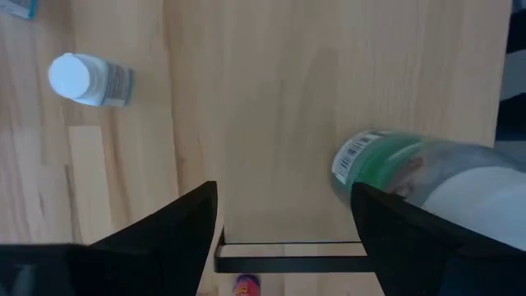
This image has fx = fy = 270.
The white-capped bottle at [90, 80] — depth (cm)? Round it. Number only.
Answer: 25
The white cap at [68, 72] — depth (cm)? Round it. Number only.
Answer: 25
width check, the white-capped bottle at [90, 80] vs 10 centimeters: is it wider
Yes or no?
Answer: no
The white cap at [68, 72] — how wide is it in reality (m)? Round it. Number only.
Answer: 0.04
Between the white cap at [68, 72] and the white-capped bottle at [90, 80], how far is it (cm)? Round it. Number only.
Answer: 2
